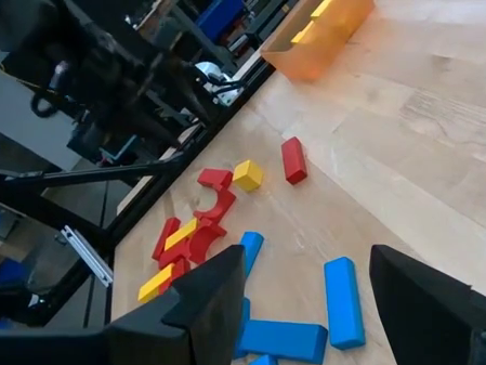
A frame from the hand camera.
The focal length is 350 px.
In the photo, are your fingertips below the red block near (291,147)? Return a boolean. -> True.
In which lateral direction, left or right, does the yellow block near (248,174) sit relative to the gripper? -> Left.
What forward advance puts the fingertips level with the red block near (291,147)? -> 37.3 centimetres.
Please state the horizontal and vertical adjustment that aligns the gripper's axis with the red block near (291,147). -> Right by 0.8 centimetres; down by 4.9 centimetres.
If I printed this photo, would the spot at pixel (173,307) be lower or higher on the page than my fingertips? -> Lower.
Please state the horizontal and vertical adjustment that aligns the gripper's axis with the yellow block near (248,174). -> Left by 5.3 centimetres; down by 9.0 centimetres.
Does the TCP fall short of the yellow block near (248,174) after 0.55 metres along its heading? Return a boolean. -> False
